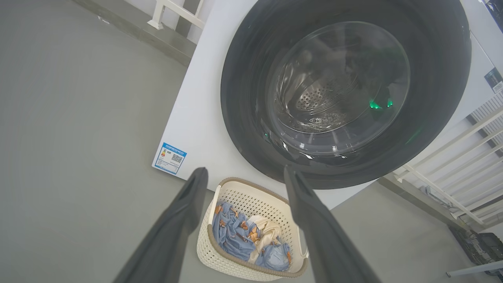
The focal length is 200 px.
Would a camera move just long enough to touch the blue label sticker near (171, 155) be too short to touch the white railing near (461, 172)?
[A] yes
[B] no
Answer: [A]
To close the gap between the blue label sticker near (171, 155) and the white railing near (461, 172) by moving only the blue label sticker near (171, 155), which way should the arm slide it in the image, right or left?
[A] left
[B] right
Answer: [B]
Suppose another picture is butted against this photo's left edge. Is the blue label sticker near (171, 155) nearer that shared border than the opposite edge?
[A] yes
[B] no
Answer: [A]
Does the blue label sticker near (171, 155) fail to be nearer the lens than the white railing near (461, 172)?
[A] yes
[B] no
Answer: [B]
To protect a centred gripper from the white railing near (461, 172), on which side should a bumper pad go, left or right?
[A] left
[B] right
Answer: [B]
